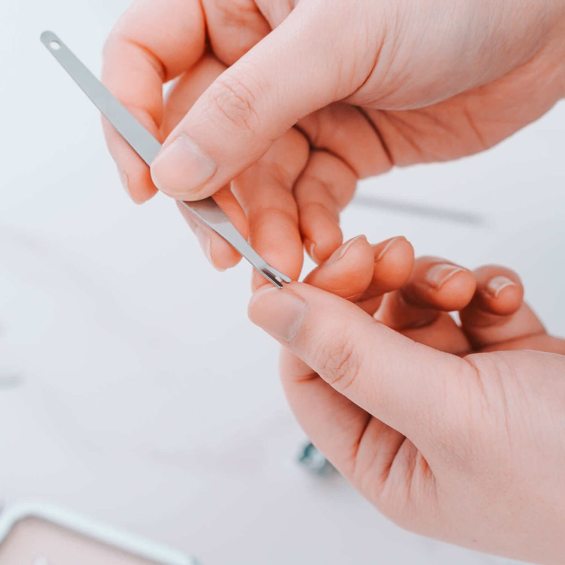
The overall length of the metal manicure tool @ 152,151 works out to 9 cm.
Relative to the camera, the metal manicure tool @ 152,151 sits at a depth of 25 cm.
